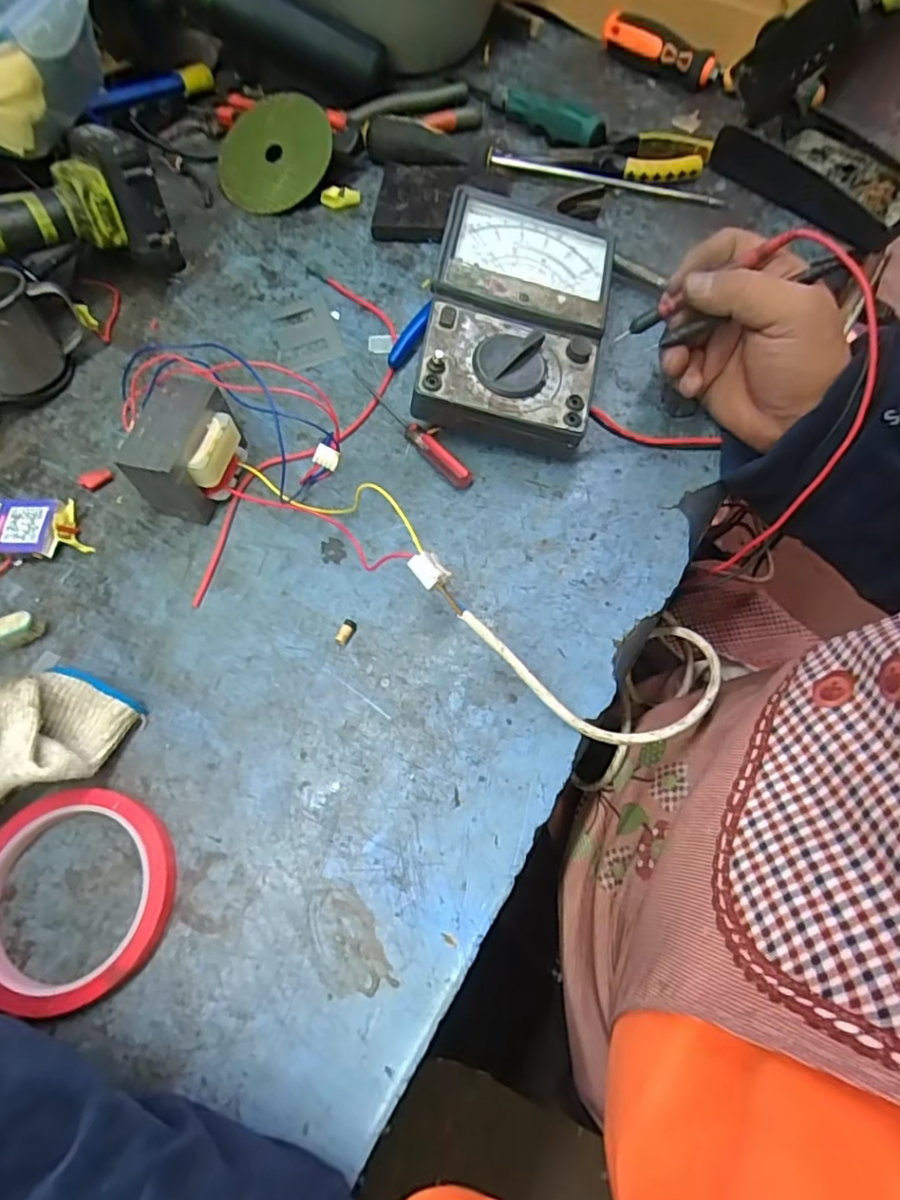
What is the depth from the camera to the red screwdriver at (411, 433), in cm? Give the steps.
Edge pixels: (355, 370), (466, 489)
Actual size parallel to the image plane ≈ 11.0 cm
Apparent size = √((466 − 355)² + (489 − 370)²) = 163 px
Focal length ≈ 620 px
Distance from the camera = focal length × actual size ÷ apparent size = 620 × 11.0 ÷ 163 = 41.8 cm
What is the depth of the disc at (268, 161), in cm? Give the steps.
Edge pixels: (275, 93), (275, 215)
Actual size parallel to the image plane ≈ 10.2 cm
Apparent size = 215 − 93 = 122 px
Distance from the camera = focal length × actual size ÷ apparent size = 620 × 10.2 ÷ 122 = 51.8 cm
